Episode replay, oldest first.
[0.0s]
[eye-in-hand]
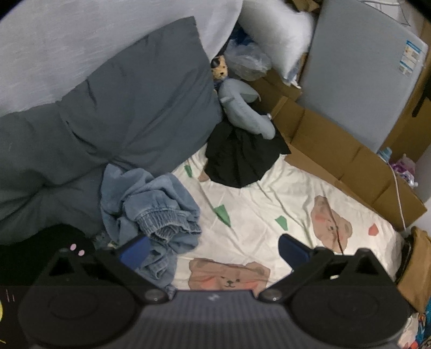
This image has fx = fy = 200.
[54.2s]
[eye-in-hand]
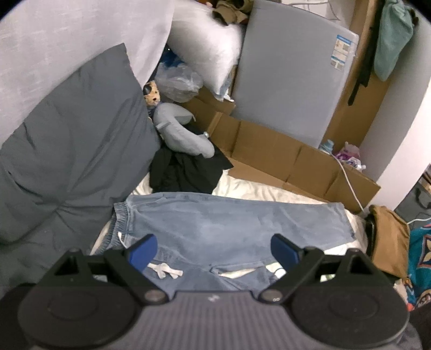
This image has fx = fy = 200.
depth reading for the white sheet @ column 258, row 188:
82.3 centimetres
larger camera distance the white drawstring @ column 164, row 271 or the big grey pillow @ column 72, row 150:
the white drawstring
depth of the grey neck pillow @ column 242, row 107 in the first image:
69.2 centimetres
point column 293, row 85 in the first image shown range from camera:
73.3 centimetres
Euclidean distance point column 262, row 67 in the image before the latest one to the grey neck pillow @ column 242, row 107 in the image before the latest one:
21.1 centimetres
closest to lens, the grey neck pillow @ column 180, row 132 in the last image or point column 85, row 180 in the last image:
point column 85, row 180 in the last image
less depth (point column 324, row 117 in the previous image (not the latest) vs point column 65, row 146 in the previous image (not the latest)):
point column 65, row 146 in the previous image (not the latest)
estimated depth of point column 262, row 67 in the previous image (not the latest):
68.5 centimetres
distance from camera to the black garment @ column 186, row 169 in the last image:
70.7 centimetres
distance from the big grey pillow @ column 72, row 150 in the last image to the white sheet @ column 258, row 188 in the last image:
68.8 centimetres
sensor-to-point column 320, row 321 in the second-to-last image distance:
4.0 centimetres
